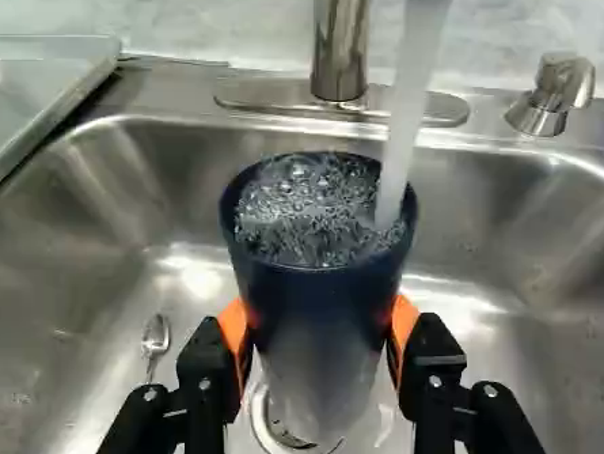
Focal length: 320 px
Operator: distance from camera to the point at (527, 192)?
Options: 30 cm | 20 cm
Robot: 30 cm
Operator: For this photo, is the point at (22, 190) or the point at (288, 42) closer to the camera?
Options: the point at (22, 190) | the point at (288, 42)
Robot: the point at (22, 190)
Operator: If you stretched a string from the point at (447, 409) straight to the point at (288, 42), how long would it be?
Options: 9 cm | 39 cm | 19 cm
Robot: 39 cm
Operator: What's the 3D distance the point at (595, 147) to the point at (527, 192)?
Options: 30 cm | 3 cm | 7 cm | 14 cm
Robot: 7 cm
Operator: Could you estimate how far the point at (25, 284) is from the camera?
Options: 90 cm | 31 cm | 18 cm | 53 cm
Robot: 31 cm
